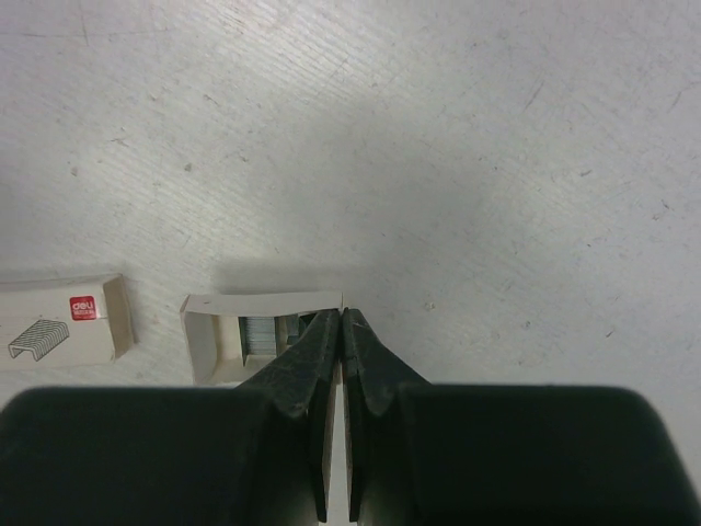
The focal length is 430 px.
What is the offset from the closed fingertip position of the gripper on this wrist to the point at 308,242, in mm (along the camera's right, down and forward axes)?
(-12, -26, 14)

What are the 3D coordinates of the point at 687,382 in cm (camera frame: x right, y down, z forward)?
(15.5, 5.5, 19.5)

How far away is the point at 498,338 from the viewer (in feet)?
0.594

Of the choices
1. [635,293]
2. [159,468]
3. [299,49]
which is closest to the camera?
[159,468]

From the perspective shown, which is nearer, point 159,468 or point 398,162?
point 159,468

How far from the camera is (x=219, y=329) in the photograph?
0.485 feet

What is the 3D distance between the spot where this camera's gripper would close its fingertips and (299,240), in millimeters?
34

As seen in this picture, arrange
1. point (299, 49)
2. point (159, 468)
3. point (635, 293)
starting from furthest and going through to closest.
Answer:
point (635, 293) → point (299, 49) → point (159, 468)

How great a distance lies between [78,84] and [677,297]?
24.3 centimetres

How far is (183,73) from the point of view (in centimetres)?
14.2

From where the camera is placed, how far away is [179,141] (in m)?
0.149

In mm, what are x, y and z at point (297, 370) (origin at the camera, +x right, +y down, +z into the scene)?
(-10, 22, 88)

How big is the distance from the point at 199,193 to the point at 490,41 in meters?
0.114

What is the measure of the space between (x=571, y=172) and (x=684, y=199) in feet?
0.161

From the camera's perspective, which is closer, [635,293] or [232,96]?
[232,96]

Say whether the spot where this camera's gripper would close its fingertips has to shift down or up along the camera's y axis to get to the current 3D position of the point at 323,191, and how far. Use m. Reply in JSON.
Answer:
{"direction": "up", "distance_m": 0.044}

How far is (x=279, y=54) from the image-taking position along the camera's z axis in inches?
5.60

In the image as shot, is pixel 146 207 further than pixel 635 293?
No

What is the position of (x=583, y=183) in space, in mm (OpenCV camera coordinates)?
(89, -30, 162)

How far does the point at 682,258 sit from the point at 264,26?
0.184 m

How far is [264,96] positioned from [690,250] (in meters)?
0.178

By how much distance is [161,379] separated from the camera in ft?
0.584

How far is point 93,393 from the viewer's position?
0.033 metres

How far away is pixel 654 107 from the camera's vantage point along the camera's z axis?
15.5 cm

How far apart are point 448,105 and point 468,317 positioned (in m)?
0.083

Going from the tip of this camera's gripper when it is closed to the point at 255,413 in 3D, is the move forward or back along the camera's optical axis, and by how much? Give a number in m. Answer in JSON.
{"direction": "back", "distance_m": 0.111}

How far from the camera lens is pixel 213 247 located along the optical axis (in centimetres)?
16.1
